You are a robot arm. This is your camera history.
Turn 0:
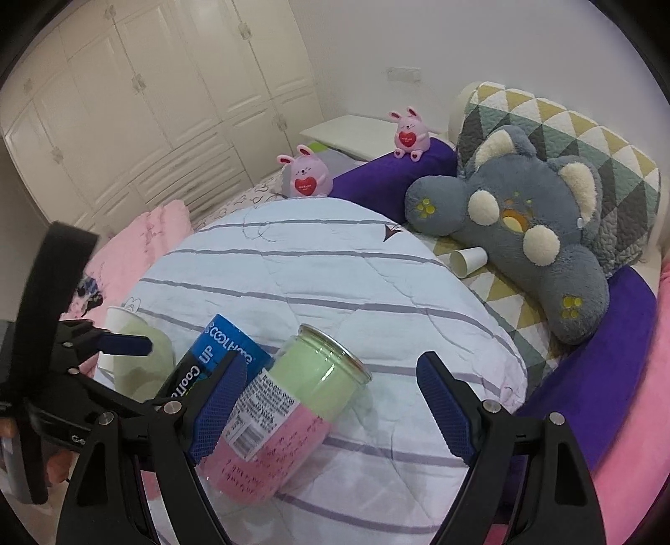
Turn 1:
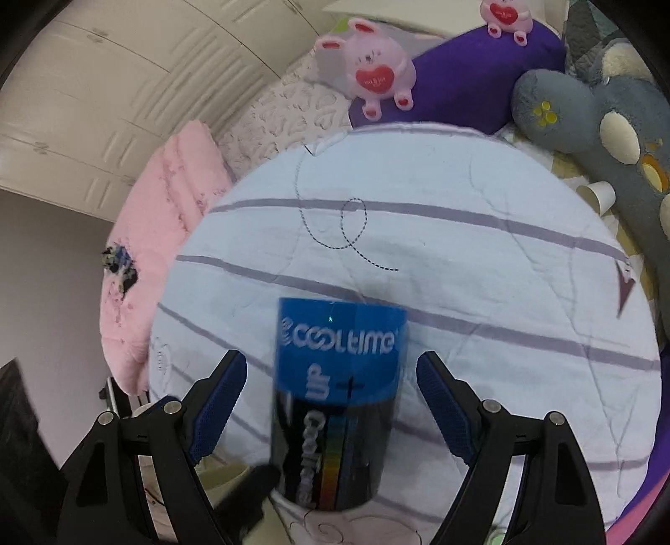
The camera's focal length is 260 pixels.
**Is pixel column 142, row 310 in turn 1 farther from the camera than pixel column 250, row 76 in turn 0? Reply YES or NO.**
NO

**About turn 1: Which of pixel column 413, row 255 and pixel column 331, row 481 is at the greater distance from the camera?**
Pixel column 413, row 255

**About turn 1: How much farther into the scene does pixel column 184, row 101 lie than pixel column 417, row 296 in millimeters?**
936 mm

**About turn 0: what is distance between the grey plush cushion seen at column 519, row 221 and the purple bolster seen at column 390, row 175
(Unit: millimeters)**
374 mm

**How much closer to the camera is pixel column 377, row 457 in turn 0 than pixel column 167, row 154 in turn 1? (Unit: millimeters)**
749 mm

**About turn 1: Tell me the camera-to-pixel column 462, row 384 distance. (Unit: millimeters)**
84 mm

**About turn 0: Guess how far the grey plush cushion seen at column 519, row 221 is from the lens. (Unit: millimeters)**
471 mm

